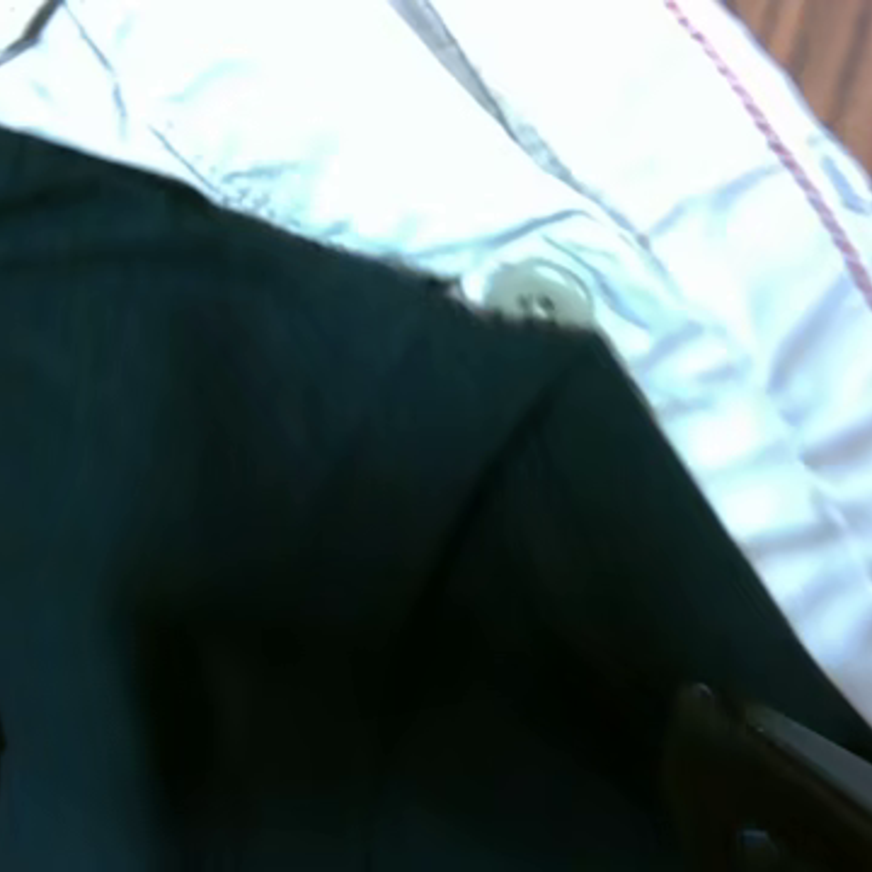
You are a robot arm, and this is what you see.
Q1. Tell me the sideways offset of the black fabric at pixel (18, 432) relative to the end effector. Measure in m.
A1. left 0.053 m

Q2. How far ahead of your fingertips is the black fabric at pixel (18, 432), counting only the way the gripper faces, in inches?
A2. 1.9 in

